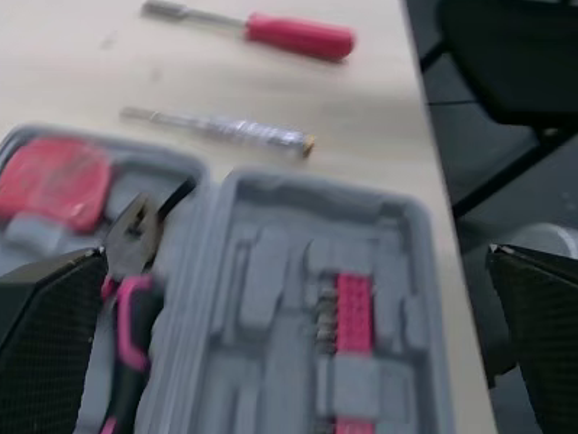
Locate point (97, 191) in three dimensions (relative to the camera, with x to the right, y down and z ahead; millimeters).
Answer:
(-101, -13, 294)

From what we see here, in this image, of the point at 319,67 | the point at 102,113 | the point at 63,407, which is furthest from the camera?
the point at 319,67

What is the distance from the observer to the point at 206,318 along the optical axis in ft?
0.84

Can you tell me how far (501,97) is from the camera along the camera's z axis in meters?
0.98

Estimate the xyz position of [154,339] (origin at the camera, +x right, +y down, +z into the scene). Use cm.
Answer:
(-6.0, 5.4, 25.0)

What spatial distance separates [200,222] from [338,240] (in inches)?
2.94

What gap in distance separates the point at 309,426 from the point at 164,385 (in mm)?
63

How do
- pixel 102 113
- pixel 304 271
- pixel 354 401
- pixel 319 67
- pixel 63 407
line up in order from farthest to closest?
pixel 319 67 → pixel 102 113 → pixel 304 271 → pixel 354 401 → pixel 63 407

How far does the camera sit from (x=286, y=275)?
0.29 metres

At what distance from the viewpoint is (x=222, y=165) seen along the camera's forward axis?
0.36 metres

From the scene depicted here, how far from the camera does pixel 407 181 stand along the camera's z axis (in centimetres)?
37.4

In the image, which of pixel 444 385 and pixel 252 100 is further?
pixel 252 100

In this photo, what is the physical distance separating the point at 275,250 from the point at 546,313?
0.21 metres

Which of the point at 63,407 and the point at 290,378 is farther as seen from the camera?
the point at 290,378

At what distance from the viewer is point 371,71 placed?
45.8 cm

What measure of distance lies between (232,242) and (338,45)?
23.0 centimetres

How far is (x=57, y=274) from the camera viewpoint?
0.261 ft

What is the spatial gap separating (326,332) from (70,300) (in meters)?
0.20

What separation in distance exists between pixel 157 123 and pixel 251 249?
13.5 centimetres

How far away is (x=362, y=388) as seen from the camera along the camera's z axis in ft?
0.81

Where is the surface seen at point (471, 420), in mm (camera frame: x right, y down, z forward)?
(84, 94, 266)

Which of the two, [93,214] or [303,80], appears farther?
[303,80]

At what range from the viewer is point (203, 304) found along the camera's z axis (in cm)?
26.2
